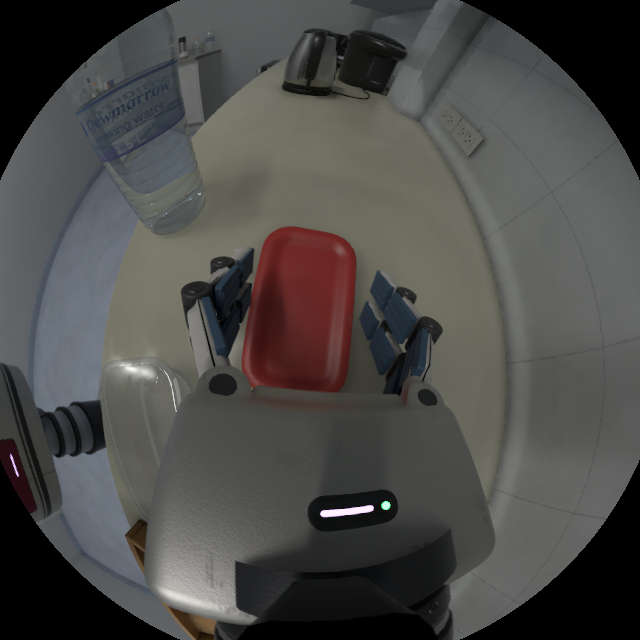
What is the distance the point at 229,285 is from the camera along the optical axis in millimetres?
96

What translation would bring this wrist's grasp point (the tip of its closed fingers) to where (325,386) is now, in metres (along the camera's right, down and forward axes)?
(0.011, 0.078, 0.035)

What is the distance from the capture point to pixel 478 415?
229mm

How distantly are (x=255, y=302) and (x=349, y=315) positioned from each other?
0.288 feet

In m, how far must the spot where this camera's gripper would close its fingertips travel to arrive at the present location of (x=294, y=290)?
0.052

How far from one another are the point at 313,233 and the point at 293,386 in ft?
0.496

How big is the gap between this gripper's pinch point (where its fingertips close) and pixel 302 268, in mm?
63

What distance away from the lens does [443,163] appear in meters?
0.375

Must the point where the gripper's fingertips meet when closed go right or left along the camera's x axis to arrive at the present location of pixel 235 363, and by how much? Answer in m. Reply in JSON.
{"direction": "left", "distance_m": 0.075}

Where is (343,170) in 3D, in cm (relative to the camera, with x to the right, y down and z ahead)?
(3.8, -23.9, 27.7)

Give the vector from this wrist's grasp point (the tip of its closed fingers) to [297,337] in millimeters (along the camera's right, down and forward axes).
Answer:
(-15, 34, 41)

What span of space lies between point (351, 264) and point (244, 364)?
0.141 m

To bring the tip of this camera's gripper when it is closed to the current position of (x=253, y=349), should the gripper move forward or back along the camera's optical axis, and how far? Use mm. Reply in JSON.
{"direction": "forward", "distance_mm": 28}

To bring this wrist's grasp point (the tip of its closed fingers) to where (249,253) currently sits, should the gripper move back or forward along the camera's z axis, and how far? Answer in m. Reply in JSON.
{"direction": "back", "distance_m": 0.021}

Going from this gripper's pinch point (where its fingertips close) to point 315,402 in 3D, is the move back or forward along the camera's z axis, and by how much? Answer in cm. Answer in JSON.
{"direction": "back", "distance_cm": 9.4}

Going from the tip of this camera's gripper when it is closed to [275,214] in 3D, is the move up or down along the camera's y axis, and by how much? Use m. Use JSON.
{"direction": "up", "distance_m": 0.112}

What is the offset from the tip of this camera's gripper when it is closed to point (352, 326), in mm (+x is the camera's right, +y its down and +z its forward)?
(37, 24, 51)

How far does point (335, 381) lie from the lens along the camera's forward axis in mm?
185

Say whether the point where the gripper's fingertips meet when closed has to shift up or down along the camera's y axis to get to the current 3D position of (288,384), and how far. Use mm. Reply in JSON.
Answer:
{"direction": "down", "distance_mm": 75}

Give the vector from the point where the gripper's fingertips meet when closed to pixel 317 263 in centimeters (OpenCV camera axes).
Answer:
(0.3, -3.8, 5.7)
